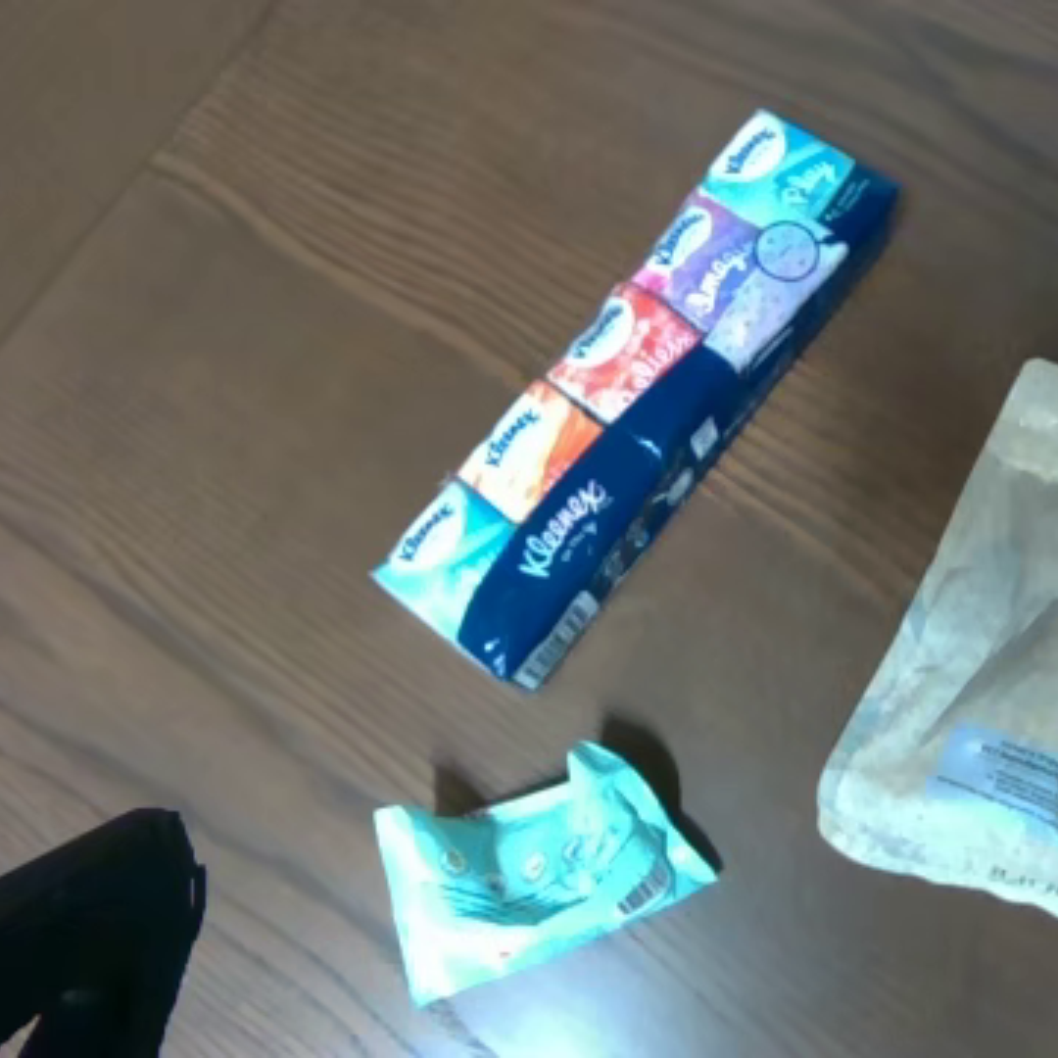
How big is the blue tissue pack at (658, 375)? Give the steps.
Real span ≈ 26.6 cm
Edges: (449, 638), (840, 149)
Apparent span = √((840 − 449)² + (638 − 149)²) = 626 px
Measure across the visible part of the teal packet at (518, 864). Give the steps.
Real span ≈ 11.1 cm
Edges: (393, 910), (664, 812)
Apparent span = √((664 − 393)² + (910 − 812)²) = 288 px
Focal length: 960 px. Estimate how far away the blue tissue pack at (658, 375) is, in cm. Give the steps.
Depth = focal length × real span ÷ apparent span = 960 × 26.6 ÷ 626 = 40.8 cm
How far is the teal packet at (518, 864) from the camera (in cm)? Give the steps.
Depth = focal length × real span ÷ apparent span = 960 × 11.1 ÷ 288 = 37.0 cm
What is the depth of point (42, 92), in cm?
45.1
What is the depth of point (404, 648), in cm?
43.4
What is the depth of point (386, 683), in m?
0.431
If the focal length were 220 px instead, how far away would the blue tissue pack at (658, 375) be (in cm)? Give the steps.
Depth = focal length × real span ÷ apparent span = 220 × 26.6 ÷ 626 = 9.3 cm
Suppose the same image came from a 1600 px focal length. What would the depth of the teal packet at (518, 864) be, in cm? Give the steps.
Depth = focal length × real span ÷ apparent span = 1600 × 11.1 ÷ 288 = 61.7 cm
